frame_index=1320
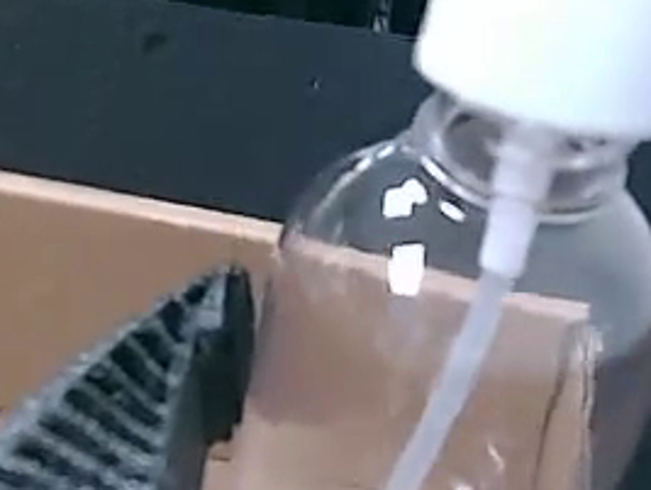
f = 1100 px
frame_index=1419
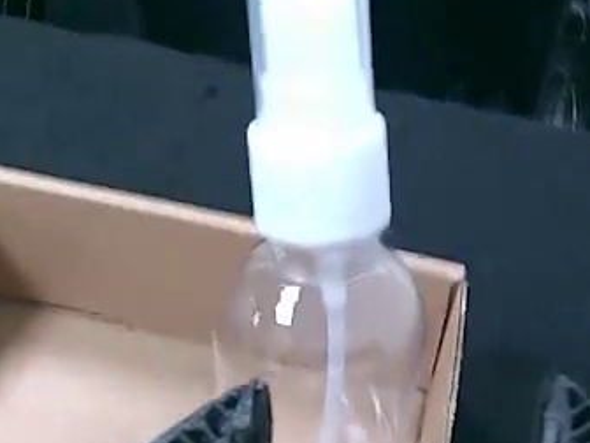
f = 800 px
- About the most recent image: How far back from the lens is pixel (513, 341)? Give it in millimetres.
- Approximately 247 mm.
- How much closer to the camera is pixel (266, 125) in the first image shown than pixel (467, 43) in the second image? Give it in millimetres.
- 1241 mm.
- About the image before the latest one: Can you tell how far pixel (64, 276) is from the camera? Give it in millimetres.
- Approximately 184 mm.
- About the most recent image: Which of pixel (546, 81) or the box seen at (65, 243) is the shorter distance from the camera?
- The box seen at (65, 243).
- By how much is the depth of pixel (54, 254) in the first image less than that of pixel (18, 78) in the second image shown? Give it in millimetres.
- 168 mm.
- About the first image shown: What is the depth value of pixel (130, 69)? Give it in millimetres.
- Approximately 286 mm.
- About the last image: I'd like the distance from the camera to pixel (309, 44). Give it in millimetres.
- Approximately 123 mm.
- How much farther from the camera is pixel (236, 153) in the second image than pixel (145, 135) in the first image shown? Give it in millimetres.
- 49 mm.
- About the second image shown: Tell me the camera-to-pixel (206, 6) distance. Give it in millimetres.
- Approximately 701 mm.
